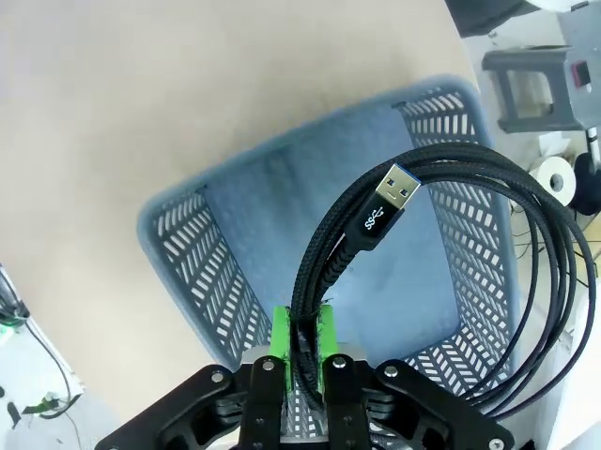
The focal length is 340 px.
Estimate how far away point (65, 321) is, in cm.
34.5
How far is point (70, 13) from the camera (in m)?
0.236
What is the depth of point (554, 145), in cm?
112.0
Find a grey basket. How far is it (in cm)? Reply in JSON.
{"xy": [223, 236], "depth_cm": 31.9}
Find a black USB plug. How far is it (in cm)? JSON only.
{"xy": [382, 208], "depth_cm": 11.4}
